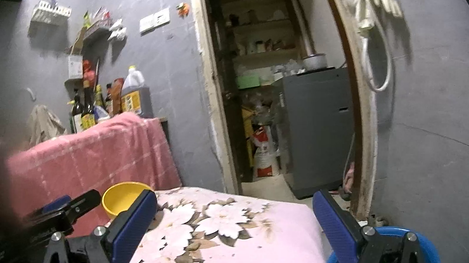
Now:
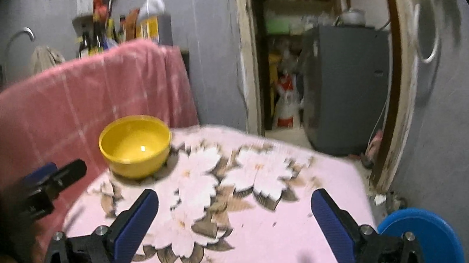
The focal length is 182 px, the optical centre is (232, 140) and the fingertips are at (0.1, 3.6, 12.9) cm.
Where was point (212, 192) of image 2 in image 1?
[189, 236]
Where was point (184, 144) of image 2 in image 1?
[167, 203]
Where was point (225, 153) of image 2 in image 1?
[198, 208]
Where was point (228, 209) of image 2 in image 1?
[201, 247]
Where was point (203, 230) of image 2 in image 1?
[183, 262]
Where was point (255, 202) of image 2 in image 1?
[220, 241]
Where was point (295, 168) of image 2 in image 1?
[250, 215]
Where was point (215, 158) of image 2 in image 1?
[191, 212]
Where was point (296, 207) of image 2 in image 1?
[250, 242]
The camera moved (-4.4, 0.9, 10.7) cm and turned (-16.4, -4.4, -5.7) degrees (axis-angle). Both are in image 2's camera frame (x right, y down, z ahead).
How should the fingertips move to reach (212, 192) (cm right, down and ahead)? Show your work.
Match in image 1: (189, 236)
Lens distortion: too large to triangulate
Estimated depth ~ 26.6 cm
Right of the camera ~ -3.1 cm
Down from the camera ~ 7.8 cm
From the fingertips = (right, down, depth) - fingertips = (-3.1, 7.8, 26.6) - (0.1, 3.6, 12.9) = (-3.2, 4.2, 13.7) cm
Would the fingertips close on that exact spot? no
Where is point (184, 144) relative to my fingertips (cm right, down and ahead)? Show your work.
Match in image 1: (167, 203)
Lens distortion: small
Corrected for the turn = (167, 203) rotated by (16.4, 4.4, 5.7) degrees = (182, 142)
Parallax in x = 182 - 184 = -2 px, too small to triangulate
Estimated depth ~ 37.4 cm
Right of the camera ~ -10.1 cm
Down from the camera ~ 0.7 cm
From the fingertips = (right, down, depth) - fingertips = (-10.1, 0.7, 37.4) - (0.1, 3.6, 12.9) = (-10.2, -2.9, 24.5) cm
Would the fingertips close on that exact spot? no
